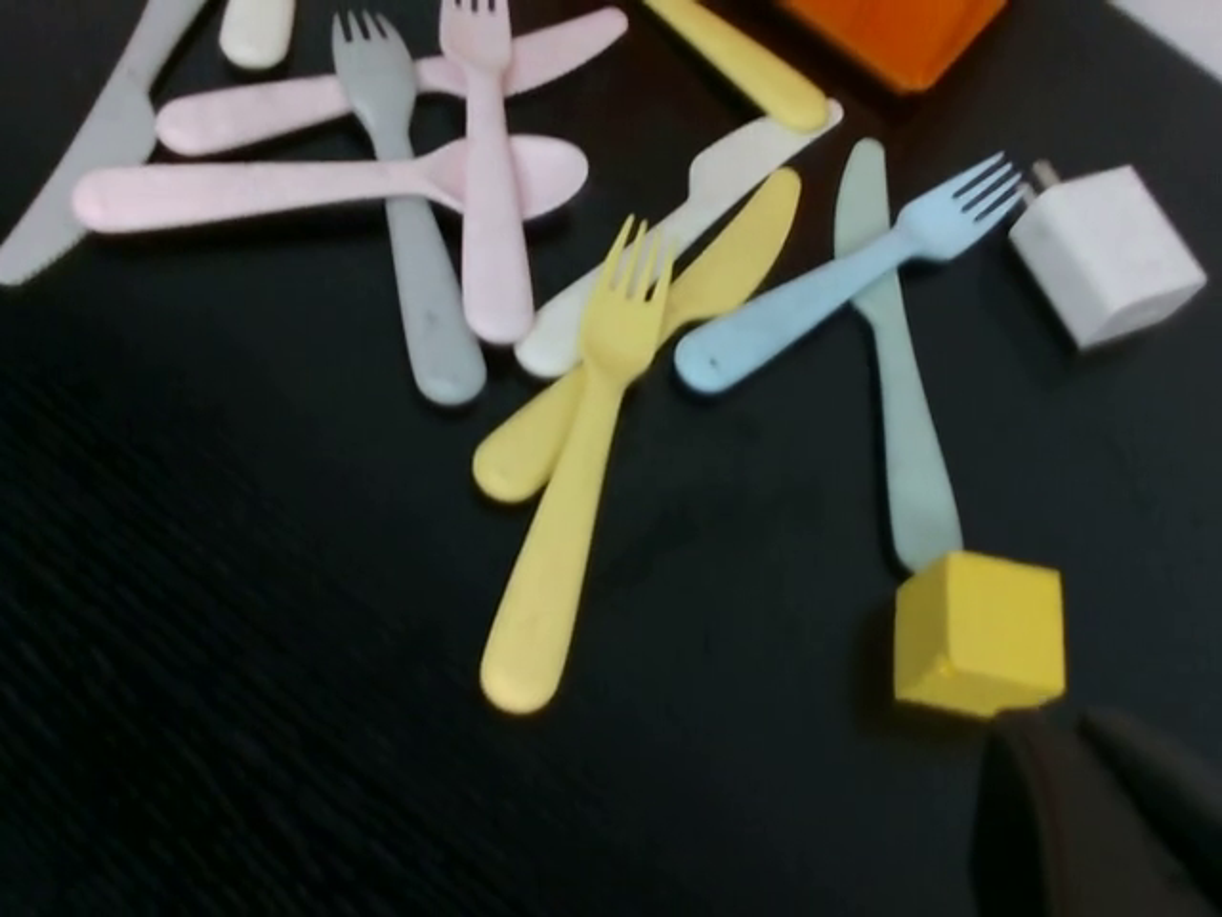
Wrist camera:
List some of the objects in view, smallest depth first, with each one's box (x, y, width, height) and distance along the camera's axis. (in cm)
yellow fork: [481, 218, 191, 495]; 31.7 cm
yellow cube: [894, 552, 171, 166]; 31.8 cm
yellow knife: [474, 168, 326, 334]; 34.0 cm
pink fork: [439, 0, 96, 346]; 35.9 cm
white knife: [834, 139, 128, 434]; 36.3 cm
white knife: [0, 0, 208, 287]; 36.8 cm
pink knife: [157, 8, 471, 149]; 37.4 cm
pink spoon: [73, 136, 515, 99]; 38.3 cm
gray fork: [332, 11, 155, 396]; 39.4 cm
white power adapter: [1010, 162, 197, 188]; 39.7 cm
white knife: [516, 101, 328, 277]; 40.9 cm
light blue fork: [674, 153, 348, 241]; 41.5 cm
yellow knife: [643, 0, 186, 132]; 42.6 cm

